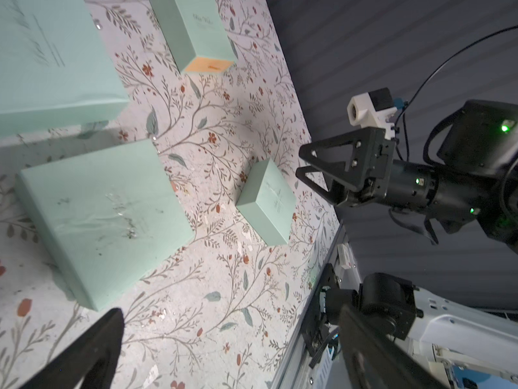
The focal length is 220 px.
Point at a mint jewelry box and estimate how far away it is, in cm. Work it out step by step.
Pixel: (101, 204)
Edges: (77, 156), (142, 275)
Size in pixels = √((142 − 77)² + (275 − 156)²) = 136 px
Physical size ≈ 9.0 cm
Depth = focal length × physical size / size in pixels = 220 × 9.0 / 136 = 14.6 cm
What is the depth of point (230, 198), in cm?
30.7
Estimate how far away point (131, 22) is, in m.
0.24
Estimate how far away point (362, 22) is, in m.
0.52
